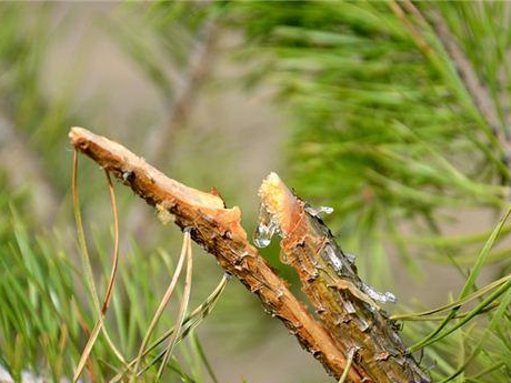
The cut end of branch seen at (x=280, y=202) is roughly 0.7 centimeters across.
